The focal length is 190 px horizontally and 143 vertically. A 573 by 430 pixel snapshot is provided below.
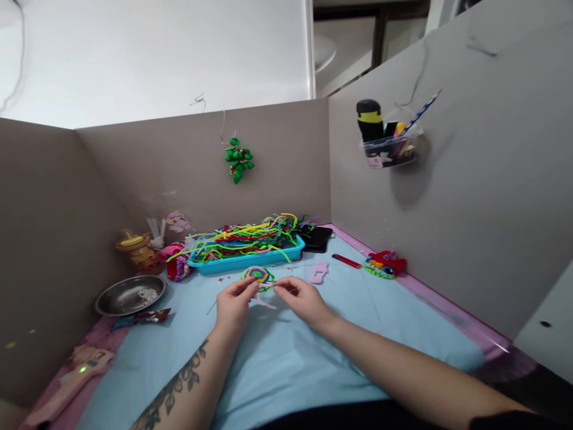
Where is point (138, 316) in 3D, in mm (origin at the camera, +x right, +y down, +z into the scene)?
(-339, 310, 388)

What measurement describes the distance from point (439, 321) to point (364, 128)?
499 mm

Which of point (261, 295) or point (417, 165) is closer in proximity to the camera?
point (417, 165)

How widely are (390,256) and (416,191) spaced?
9.26 inches

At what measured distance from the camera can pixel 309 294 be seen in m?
0.347

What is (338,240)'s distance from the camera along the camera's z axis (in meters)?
0.714

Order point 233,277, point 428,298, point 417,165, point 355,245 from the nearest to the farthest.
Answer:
point 417,165 < point 428,298 < point 233,277 < point 355,245

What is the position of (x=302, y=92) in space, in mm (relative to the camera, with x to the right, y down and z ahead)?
(147, -1564, 1839)

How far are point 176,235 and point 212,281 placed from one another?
308 millimetres

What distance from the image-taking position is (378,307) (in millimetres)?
431

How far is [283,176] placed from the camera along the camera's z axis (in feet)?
2.670

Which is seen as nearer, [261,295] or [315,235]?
[261,295]

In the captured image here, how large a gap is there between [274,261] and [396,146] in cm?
47.4

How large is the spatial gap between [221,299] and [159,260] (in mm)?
365

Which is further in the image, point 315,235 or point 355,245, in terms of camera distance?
point 315,235

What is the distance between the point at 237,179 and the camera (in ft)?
1.991

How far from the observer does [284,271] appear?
1.804 ft

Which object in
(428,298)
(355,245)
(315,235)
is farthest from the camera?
(315,235)

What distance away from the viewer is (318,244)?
2.251 ft

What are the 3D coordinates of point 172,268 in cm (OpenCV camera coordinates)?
(-36.8, 22.9, 56.3)

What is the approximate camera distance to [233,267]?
1.811 feet

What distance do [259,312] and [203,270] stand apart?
0.239 meters

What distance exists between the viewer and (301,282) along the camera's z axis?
1.219 feet
